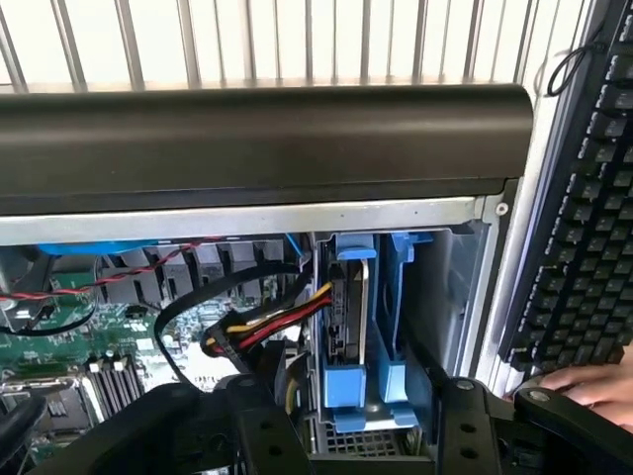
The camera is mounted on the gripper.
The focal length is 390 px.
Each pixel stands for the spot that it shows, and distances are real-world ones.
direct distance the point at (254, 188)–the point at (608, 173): 301 millimeters
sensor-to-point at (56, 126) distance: 125 millimeters
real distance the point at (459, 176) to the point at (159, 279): 182 millimeters
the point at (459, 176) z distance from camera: 140 millimeters
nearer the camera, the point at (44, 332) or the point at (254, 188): the point at (254, 188)
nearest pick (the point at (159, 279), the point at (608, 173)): the point at (159, 279)
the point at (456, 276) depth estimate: 200 millimeters
